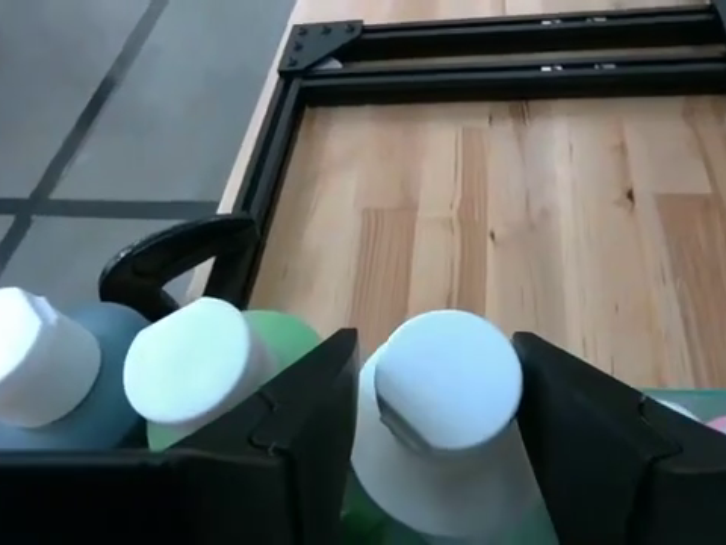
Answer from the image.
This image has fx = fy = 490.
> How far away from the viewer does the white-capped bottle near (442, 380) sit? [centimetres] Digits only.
9.0
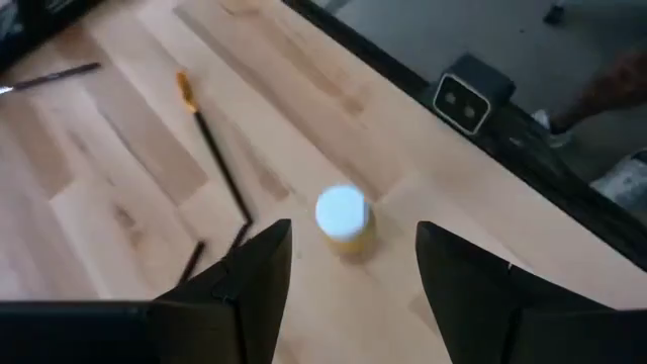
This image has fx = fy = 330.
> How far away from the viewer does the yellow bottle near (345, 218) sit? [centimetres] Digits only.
17.0
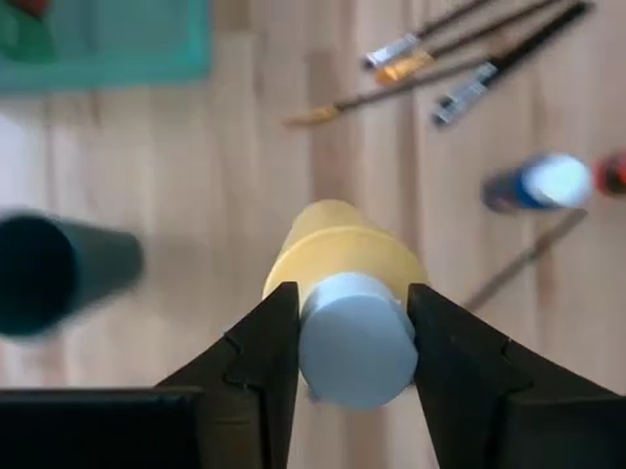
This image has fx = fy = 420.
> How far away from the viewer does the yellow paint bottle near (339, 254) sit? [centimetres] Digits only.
12.0
